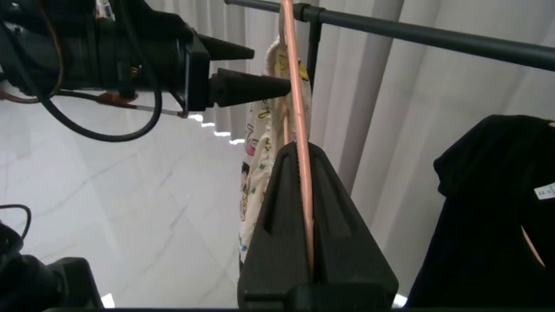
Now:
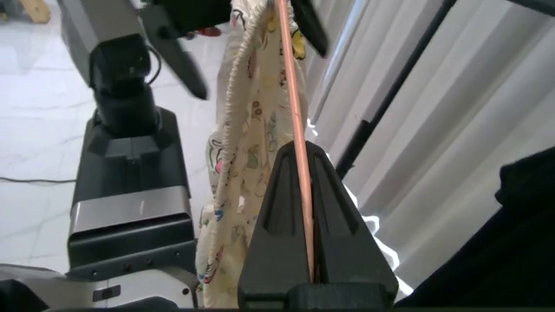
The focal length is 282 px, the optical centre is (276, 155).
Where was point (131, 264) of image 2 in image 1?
out of view
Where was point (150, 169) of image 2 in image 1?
out of view
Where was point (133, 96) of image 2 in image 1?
[13, 286]
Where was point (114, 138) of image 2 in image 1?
out of view
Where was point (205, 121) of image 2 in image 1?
[151, 196]
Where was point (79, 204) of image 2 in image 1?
out of view
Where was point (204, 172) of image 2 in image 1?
[167, 252]
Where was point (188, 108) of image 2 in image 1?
[129, 189]
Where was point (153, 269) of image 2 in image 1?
out of view
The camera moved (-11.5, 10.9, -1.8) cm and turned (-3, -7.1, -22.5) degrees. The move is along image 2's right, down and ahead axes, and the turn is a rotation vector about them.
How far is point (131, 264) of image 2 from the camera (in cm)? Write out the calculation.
Same point in image 1: out of view, so can't triangulate
Depth ≈ 34.8 cm
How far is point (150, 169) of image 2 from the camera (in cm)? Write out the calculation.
Same point in image 1: out of view, so can't triangulate
Depth ≈ 43.1 cm
